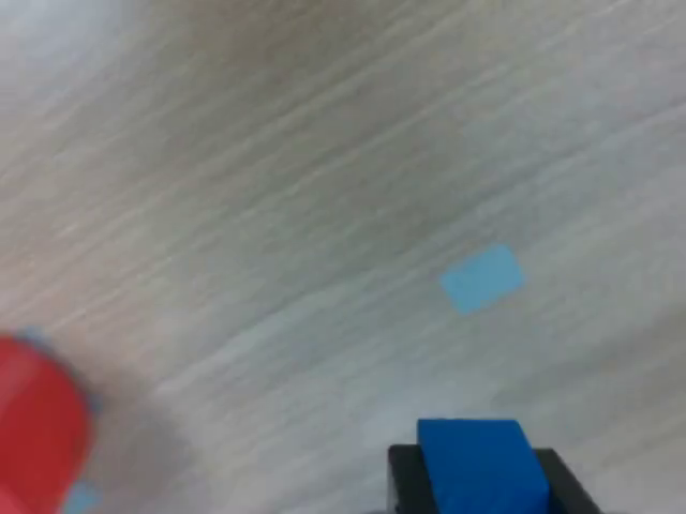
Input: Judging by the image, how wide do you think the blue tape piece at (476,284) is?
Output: 2.7 cm
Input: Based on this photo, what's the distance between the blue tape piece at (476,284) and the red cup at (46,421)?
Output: 15.9 cm
